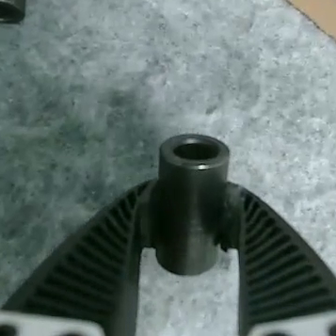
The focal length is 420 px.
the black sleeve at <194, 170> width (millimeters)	21
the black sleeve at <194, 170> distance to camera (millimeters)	108
